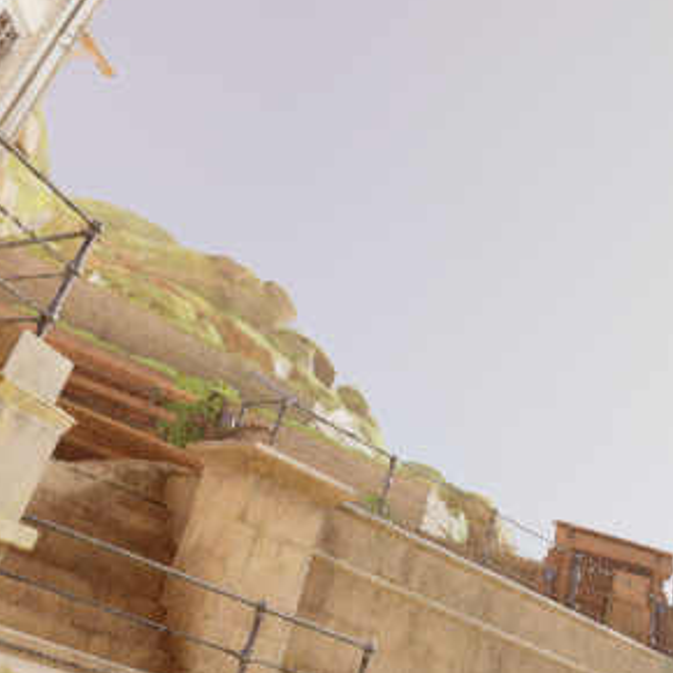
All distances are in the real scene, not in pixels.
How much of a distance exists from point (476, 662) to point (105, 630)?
5.63 meters

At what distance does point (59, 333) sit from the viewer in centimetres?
1664

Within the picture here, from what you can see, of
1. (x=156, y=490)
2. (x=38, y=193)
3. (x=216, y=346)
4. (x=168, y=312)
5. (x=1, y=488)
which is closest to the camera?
(x=1, y=488)

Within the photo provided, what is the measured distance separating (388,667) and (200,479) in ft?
11.2

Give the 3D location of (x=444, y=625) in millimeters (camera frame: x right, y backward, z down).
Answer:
(1450, -11031, 3859)

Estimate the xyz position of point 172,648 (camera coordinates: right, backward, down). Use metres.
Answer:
(-1.74, -8.33, 3.18)

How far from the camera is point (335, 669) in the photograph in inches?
389

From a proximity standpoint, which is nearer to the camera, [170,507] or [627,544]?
[170,507]

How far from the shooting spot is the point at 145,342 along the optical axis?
61.3ft

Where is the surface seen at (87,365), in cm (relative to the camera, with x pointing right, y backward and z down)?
(-559, -1665, 54)

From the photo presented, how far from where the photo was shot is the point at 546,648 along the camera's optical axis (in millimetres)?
12212

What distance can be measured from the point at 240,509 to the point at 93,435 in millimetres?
6370

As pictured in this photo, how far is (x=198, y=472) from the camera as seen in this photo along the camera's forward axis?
10.6m

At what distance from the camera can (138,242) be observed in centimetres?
3133

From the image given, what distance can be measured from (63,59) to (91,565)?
39.0 feet

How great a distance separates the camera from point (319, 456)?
18451mm

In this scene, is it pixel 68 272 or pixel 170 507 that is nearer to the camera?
pixel 68 272

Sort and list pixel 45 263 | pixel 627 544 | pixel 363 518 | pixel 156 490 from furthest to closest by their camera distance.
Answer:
pixel 45 263 → pixel 627 544 → pixel 156 490 → pixel 363 518

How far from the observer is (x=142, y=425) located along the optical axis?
55.6 feet

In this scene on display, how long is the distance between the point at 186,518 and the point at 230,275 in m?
23.5

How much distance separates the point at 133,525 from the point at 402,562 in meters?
3.63

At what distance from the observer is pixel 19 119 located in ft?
50.7

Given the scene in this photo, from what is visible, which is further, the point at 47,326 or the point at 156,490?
the point at 156,490
